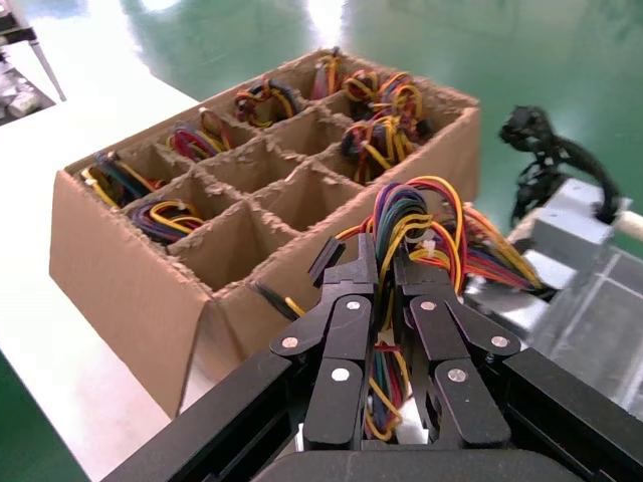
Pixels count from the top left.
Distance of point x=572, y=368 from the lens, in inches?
18.7 in
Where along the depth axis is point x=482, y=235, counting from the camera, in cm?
36.4 cm
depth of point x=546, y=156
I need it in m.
0.501 m
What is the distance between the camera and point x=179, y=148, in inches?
20.3 in
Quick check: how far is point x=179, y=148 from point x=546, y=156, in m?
0.428 m
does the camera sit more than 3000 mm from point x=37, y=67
no
